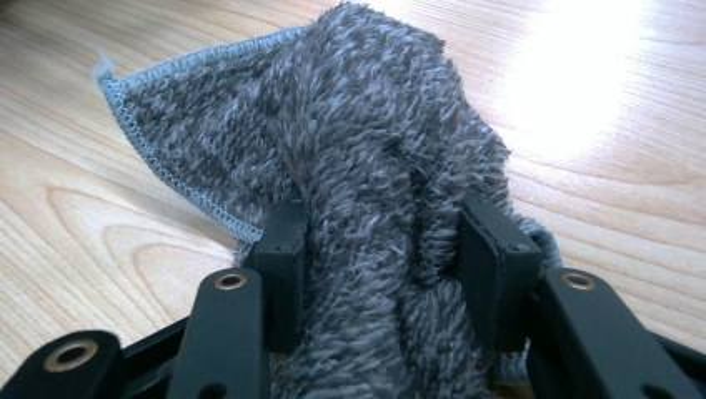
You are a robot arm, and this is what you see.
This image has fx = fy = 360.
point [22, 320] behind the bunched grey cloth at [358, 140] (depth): 2.5 cm
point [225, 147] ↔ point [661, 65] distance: 20.6 cm
